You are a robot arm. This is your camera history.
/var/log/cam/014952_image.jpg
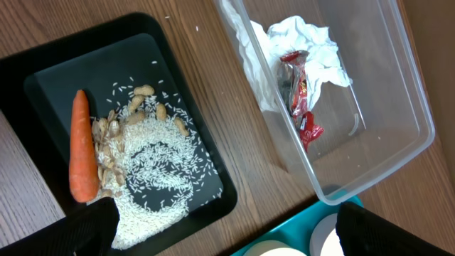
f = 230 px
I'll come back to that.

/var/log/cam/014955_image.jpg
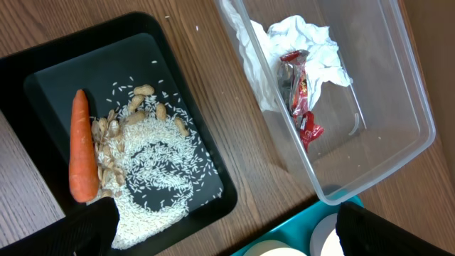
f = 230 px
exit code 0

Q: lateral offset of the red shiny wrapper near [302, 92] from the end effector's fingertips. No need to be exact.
Best guess: 10 centimetres to the right.
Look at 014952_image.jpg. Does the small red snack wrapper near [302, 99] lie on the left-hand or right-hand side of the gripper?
It's right for the small red snack wrapper near [302, 99].
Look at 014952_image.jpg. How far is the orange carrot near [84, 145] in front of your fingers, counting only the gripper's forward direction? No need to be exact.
Something like 16 centimetres.
